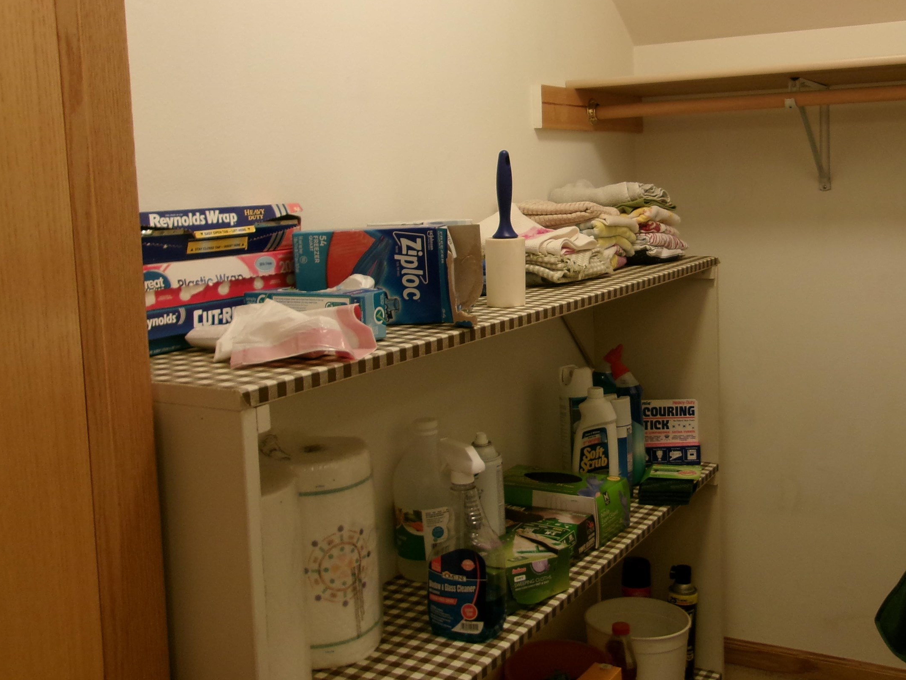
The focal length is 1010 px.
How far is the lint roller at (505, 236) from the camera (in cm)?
150.8
